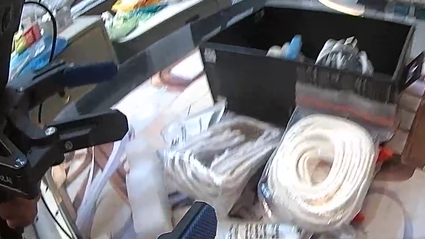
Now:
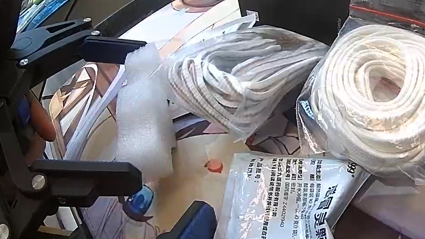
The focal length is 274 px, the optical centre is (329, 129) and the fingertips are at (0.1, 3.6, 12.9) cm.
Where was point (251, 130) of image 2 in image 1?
[229, 207]
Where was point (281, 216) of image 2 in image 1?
out of view
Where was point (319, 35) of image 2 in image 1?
[275, 119]
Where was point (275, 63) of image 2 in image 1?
[241, 157]
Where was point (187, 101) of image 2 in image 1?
[180, 187]
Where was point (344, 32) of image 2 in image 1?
[291, 125]
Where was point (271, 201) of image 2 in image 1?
out of view
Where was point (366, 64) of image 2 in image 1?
[305, 154]
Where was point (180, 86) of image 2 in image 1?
[175, 177]
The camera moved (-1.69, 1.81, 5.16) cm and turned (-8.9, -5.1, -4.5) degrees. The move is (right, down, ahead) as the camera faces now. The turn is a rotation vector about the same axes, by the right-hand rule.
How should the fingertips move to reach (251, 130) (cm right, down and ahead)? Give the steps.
Same point in image 1: (229, 207)
Lens distortion: too large to triangulate
Depth by eye ≈ 11.3 cm
Right of the camera = (x - centre x) × depth / focal length = (251 - 329) × 11.3 / 274 = -3.2 cm
Down from the camera = (y - centre y) × depth / focal length = (130 - 129) × 11.3 / 274 = 0.0 cm
From the fingertips = (right, down, depth) - fingertips = (-3.2, 0.0, 11.3) - (0.1, 3.6, 12.9) = (-3.3, -3.6, -1.6) cm
Between the fingers? no
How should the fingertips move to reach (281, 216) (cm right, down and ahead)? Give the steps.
Same point in image 1: out of view, so can't triangulate
Depth by eye ≈ 11.0 cm
Right of the camera = (x - centre x) × depth / focal length = (281 - 329) × 11.0 / 274 = -1.9 cm
Down from the camera = (y - centre y) × depth / focal length = (216 - 129) × 11.0 / 274 = 3.5 cm
From the fingertips = (right, down, depth) - fingertips = (-1.9, 3.5, 11.0) - (0.1, 3.6, 12.9) = (-2.0, -0.1, -1.9) cm
Between the fingers? maybe
